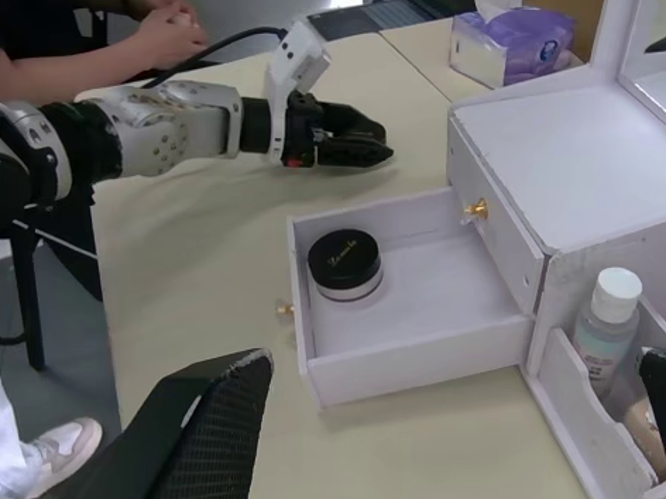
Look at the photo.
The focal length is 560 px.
Query: Reading the image line by line, starting at the top like a page of text, which of the compact or the beige bottle near (638, 420) comes earlier?
(A) the beige bottle (B) the compact
Result: (B)
Query: If you rescaled a life-size picture of the compact to the real size of the white cap near (620, 286), would it get bigger?
(A) no (B) yes
Result: (A)
Query: If a waterline drawn on the image rose steadily from its bottom edge, which of the beige bottle near (638, 420) or the white cap near (620, 286) would it reach last?
(A) the beige bottle (B) the white cap
Result: (B)
Query: If the camera were level and pointing due south, would the white cap near (620, 286) be toward the west or east?
(A) west (B) east
Result: (A)
Query: Suppose you list the objects from nearest to farthest relative to the camera. Is the compact listed earlier than the white cap near (620, 286)?
(A) no (B) yes
Result: (A)
Query: If this photo were mirrored side-to-side, on which side of centre would the beige bottle near (638, 420) be: left or right?
(A) right (B) left
Result: (B)
